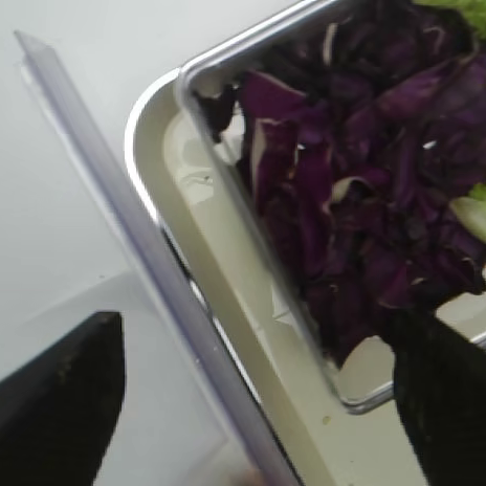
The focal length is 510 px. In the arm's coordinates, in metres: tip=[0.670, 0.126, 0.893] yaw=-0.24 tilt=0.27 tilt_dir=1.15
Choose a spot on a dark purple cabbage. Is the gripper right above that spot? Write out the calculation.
Dark purple cabbage: at (373, 114)
Going straight down, the gripper lands at: (245, 264)
Error right in the image: about 0.048 m
Error up in the image: about 0.061 m
Image right, in the arm's axes = (cos(yaw), sin(yaw)) = (cos(-0.24), sin(-0.24)) = (0.971, -0.238)
Image up, in the arm's axes = (-sin(yaw), cos(yaw)) = (0.238, 0.971)
Move = error right * image right + error up * image up = 0.048 * (0.971, -0.238) + 0.061 * (0.238, 0.971) = (0.061, 0.048) m
New position = tip + move = (0.670, 0.126) + (0.061, 0.048) = (0.731, 0.174) m
Length of the move = sqrt(0.061^2 + 0.048^2) = 0.078 m
Lined up (within 0.02 m)? 0.078 >= 0.02, so no
